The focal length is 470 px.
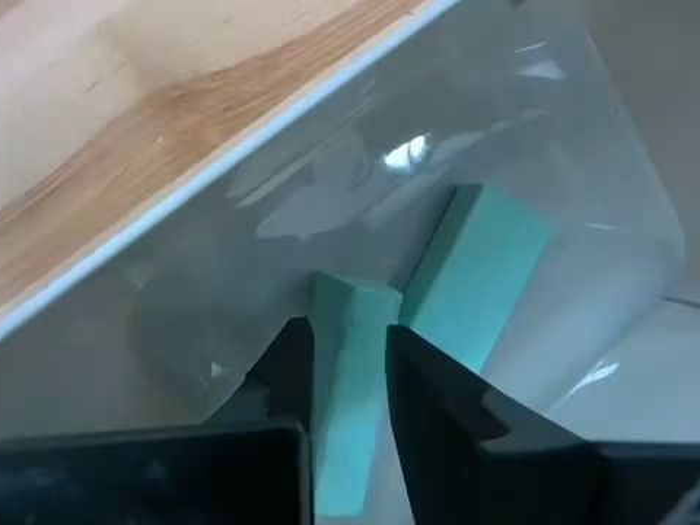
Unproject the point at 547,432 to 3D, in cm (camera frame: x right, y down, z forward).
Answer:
(2.7, 2.3, 6.4)

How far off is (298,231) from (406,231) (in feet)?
0.115

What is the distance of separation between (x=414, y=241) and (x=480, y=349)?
3.9cm

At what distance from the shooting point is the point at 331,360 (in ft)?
0.398

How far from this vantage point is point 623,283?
17.8 cm

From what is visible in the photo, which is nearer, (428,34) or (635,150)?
(428,34)

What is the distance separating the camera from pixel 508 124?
0.157 metres

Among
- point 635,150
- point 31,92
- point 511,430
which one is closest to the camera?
point 511,430

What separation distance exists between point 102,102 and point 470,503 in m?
0.128

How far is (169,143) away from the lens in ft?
0.428

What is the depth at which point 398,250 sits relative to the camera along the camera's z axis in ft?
0.499

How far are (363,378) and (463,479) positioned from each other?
0.195 ft

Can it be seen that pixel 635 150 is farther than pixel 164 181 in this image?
Yes

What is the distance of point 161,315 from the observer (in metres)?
0.132

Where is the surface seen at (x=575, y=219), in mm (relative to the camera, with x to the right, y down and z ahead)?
(79, -15, 170)

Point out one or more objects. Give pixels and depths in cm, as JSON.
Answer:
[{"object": "cyan block", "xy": [350, 394], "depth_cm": 12.2}]

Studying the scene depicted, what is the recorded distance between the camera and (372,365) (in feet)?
0.403

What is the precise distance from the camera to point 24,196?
0.399ft
